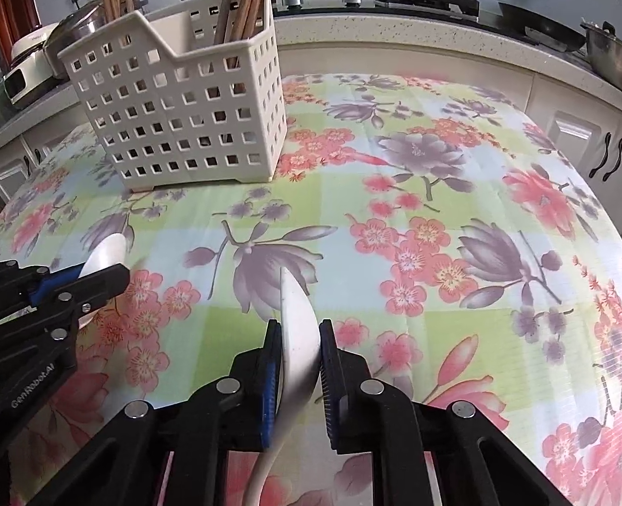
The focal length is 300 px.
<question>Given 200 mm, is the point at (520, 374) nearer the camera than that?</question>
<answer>yes</answer>
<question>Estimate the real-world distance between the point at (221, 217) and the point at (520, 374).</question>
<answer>Approximately 209 mm.</answer>
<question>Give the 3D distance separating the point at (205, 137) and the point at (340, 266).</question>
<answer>About 129 mm apart.</answer>
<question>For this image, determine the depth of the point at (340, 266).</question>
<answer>Its depth is about 167 mm.</answer>
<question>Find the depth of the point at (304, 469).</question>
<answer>Around 101 mm.</answer>
